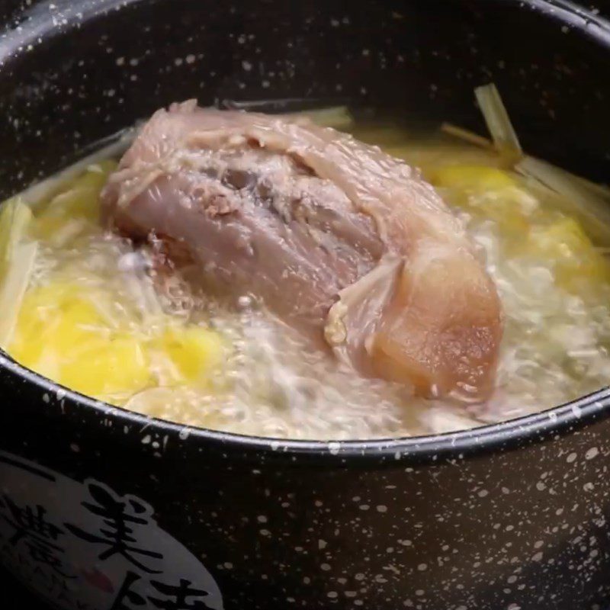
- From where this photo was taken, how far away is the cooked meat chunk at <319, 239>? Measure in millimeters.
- 420 mm
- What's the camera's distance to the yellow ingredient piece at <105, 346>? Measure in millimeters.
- 416 mm
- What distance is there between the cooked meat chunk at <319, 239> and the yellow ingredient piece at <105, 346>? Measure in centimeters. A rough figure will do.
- 7 cm
